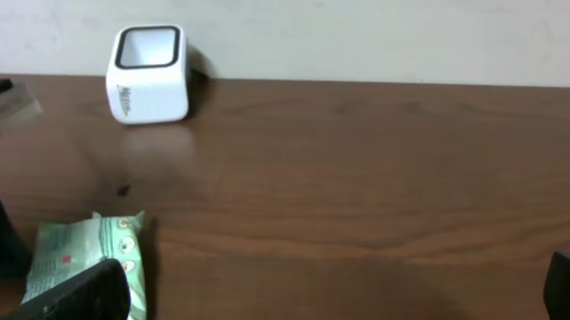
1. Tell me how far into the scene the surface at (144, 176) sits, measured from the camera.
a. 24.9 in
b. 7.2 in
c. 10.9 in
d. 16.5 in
d.
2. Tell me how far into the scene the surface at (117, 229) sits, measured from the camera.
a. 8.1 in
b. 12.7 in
b.
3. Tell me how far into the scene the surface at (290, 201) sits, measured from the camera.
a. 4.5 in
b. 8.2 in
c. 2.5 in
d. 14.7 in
d.
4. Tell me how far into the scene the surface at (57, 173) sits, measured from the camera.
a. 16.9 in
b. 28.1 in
a.
